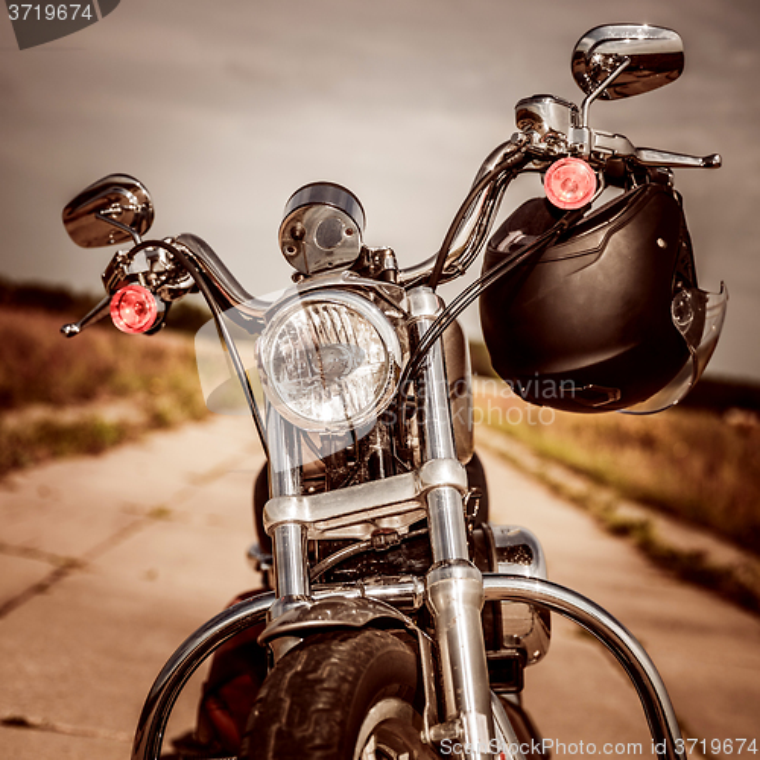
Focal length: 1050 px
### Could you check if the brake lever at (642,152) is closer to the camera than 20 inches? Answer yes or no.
no

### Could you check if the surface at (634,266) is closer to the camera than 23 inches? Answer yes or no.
no

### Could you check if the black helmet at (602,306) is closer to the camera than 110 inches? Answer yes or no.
yes

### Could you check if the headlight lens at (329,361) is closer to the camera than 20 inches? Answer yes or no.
no

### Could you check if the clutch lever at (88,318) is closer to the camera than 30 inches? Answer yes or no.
no

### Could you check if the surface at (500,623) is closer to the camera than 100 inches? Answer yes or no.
yes

